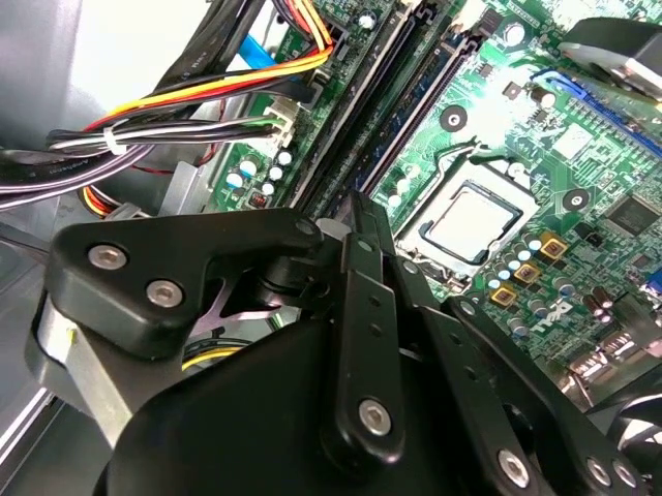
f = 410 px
Is it the point at 100,203 or the point at 289,454 that's farther from the camera? Return JSON.
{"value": "point at 100,203"}

Is the camera more than 20 in away from the point at 608,309? Return JSON.
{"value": false}

Which one is farther, camera-wise: the point at 106,388 or the point at 569,196? Return JSON.
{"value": "point at 569,196"}

how far away is the point at 643,428 from the camera in this shot
(in inches) Return JSON.
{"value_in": 7.4}

What's the distance between the point at 643,428 and the point at 106,388? (in inches) Return JSON.
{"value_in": 8.9}

How far into the scene is the point at 578,320, counting from the camera? (in inches) Return JSON.
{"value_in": 9.4}

